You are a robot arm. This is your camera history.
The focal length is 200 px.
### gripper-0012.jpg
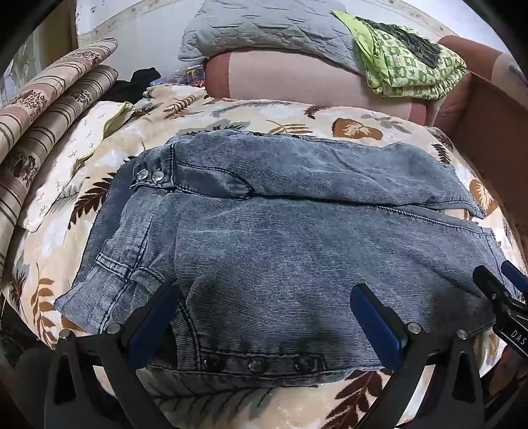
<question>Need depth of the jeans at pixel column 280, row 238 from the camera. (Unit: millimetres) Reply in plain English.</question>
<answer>The camera is 188mm from the jeans at pixel column 280, row 238.</answer>
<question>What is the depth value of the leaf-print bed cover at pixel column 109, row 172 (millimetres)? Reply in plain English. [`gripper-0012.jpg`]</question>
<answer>The camera is 243mm from the leaf-print bed cover at pixel column 109, row 172.</answer>
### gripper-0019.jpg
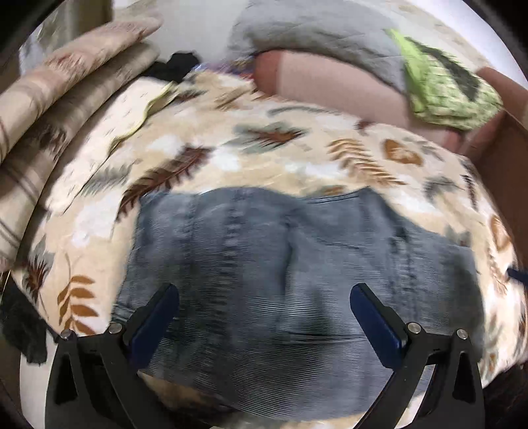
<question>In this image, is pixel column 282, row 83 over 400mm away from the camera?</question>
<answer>Yep.</answer>
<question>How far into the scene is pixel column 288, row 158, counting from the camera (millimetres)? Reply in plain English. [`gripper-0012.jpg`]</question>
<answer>I'd say 224mm.</answer>
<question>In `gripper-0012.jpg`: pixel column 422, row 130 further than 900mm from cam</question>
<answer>Nope.</answer>
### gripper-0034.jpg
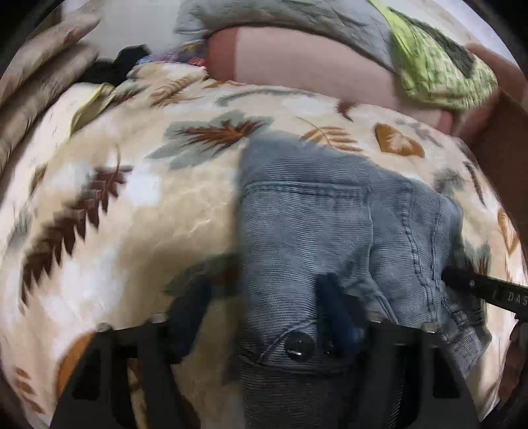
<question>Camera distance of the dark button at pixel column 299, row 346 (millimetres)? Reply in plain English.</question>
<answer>The depth is 80mm.</answer>
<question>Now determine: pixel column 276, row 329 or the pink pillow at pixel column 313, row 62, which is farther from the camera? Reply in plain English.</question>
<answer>That's the pink pillow at pixel column 313, row 62.</answer>
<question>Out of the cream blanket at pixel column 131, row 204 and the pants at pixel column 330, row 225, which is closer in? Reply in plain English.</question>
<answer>That would be the pants.</answer>
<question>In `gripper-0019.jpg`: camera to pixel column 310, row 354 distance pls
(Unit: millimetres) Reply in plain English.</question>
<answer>The depth is 123mm.</answer>
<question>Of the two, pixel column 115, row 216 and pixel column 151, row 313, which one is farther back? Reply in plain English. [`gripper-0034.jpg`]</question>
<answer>Pixel column 115, row 216, by depth.</answer>
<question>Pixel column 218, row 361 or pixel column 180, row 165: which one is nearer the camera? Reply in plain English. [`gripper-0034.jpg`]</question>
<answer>Going with pixel column 218, row 361.</answer>
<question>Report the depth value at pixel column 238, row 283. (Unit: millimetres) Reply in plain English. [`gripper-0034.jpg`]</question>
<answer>I'd estimate 130mm.</answer>
